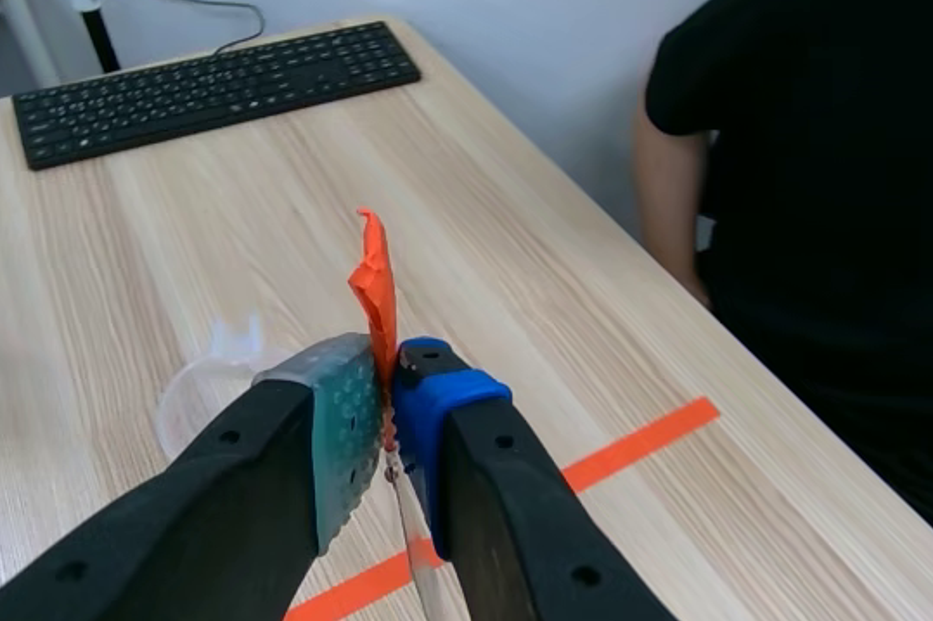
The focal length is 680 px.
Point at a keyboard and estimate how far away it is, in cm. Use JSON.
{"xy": [141, 108], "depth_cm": 68.7}
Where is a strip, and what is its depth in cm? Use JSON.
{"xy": [392, 575], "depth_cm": 42.6}
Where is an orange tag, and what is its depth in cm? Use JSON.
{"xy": [371, 298], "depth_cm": 11.8}
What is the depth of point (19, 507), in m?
0.44
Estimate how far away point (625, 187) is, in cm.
98.2
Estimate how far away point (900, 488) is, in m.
0.62
